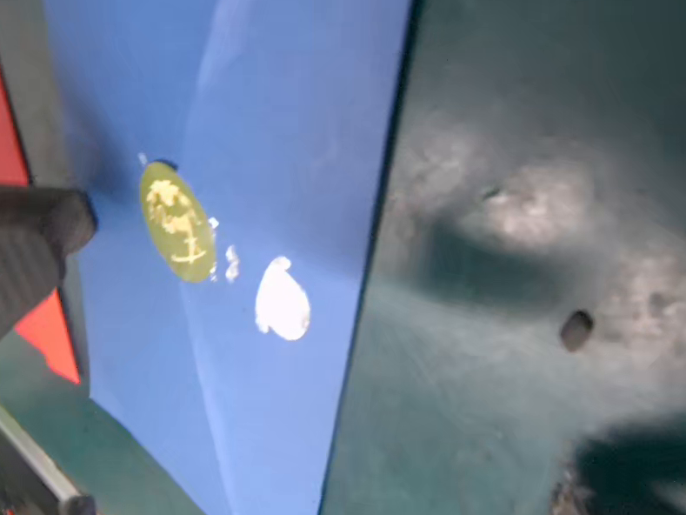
(1) From where this photo was taken, how far away is the point at (x=71, y=281), in inches?
Solution: 8.1 in.
(2) Tell me the distance from the viewpoint to the point at (x=604, y=50). Report lengths in inches.
Solution: 2.9 in.
(3) Find the distance between the point at (x=71, y=281) and the point at (x=604, y=50). Report lengths in inches.
Solution: 7.4 in.
(4) Check whether the distance from the camera to the point at (x=190, y=41) exceeds 2 in.
Solution: Yep.
(5) Which one is more in the foreground, the point at (x=661, y=62) or the point at (x=343, y=291)?
Solution: The point at (x=661, y=62).
(6) Measure the straight-line distance from the point at (x=661, y=62) to the point at (x=190, y=41). Report lengths in inches.
Solution: 3.5 in.
